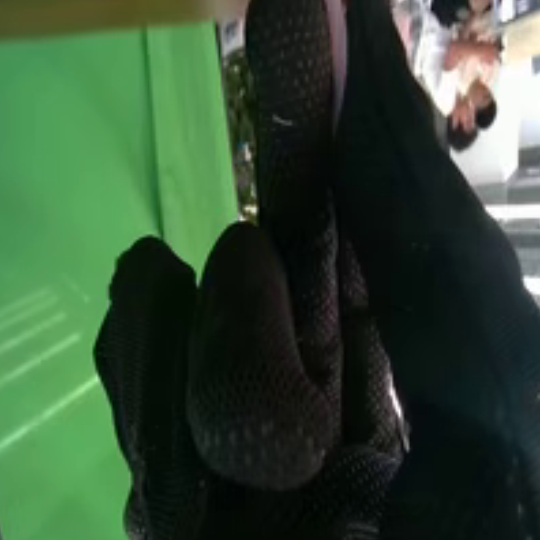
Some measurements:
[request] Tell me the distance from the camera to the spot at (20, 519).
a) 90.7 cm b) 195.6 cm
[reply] a
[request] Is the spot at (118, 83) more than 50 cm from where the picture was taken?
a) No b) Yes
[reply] b
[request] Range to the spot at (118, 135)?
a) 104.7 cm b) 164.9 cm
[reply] a
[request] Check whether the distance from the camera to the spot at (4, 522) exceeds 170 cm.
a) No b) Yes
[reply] a
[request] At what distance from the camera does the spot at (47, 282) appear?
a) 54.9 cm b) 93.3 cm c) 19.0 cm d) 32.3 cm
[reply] b
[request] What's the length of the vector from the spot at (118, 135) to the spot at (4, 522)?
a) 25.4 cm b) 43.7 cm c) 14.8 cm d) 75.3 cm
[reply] d
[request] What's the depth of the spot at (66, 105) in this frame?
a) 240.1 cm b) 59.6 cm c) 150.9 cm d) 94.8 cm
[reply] d
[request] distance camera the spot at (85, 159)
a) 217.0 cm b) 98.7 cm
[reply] b
